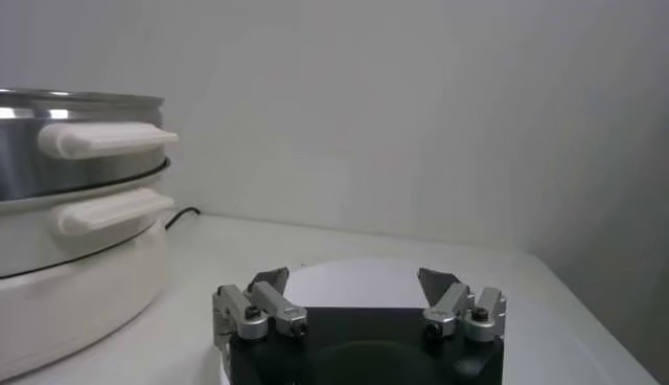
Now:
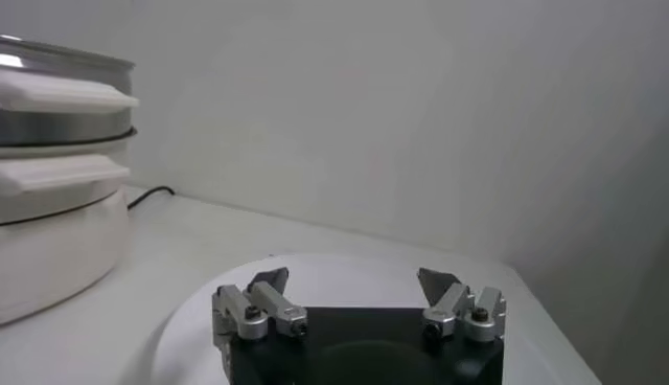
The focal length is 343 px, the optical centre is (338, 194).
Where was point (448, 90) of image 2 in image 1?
[458, 89]
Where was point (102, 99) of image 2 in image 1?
[150, 139]
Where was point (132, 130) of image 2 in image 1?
[166, 160]
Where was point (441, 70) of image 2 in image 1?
[449, 71]
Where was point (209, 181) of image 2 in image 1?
[232, 198]
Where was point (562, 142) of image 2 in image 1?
[575, 129]
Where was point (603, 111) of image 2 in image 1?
[613, 95]
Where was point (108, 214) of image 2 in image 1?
[153, 243]
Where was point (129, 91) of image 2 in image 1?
[161, 124]
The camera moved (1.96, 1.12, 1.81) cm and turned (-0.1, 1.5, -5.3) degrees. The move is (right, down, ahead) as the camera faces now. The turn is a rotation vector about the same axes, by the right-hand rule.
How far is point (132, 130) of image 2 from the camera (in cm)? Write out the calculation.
In image 1: (166, 160)
Lens distortion: small
Without the rotation = (166, 160) rotated by (0.1, -1.5, 5.3) degrees = (159, 143)
Shift in x = 159 - 132 = 27 px
Pixels from centre = 159 - 338 = -179 px
Depth = (focal length * move right - pixels from centre * move ahead) / shift = (343 * 1.96 - (-179) * 1.81) / 27 = (672.28 - (-323.99)) / 27 = 996.27 / 27 = 36.9 cm
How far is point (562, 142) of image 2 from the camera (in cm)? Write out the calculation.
In image 1: (575, 129)
Lens distortion: small
Without the rotation = (575, 129) rotated by (0.1, -1.5, 5.3) degrees = (567, 151)
Shift in y = 151 - 142 = 9 px, too small to triangulate
Depth by eye ≈ 52.7 cm
